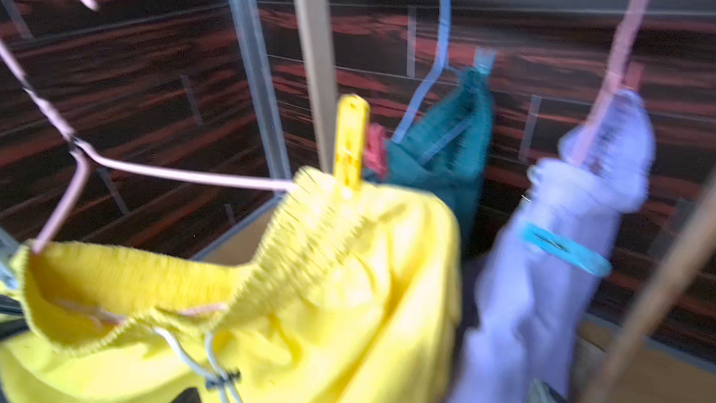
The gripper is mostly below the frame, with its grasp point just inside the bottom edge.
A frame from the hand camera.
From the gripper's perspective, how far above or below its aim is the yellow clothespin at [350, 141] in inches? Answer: up: 1.5
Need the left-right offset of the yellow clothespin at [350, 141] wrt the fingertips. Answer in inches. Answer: left: 0.2
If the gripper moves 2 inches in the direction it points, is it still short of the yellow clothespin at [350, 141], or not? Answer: yes
